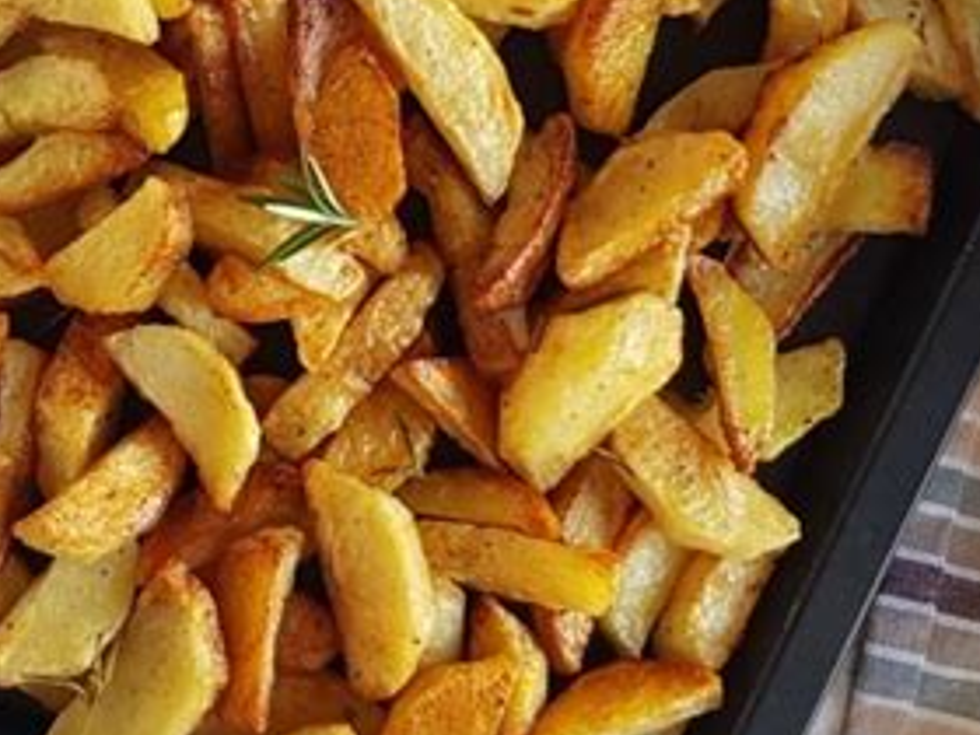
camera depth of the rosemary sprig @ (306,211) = 85.8 centimetres.
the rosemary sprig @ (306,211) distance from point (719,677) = 15.6 centimetres.
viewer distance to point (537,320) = 89.6 centimetres.
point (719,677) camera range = 90.4 centimetres.
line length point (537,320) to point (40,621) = 13.9 centimetres.
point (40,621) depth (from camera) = 88.6 centimetres.
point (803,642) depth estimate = 89.3 centimetres.
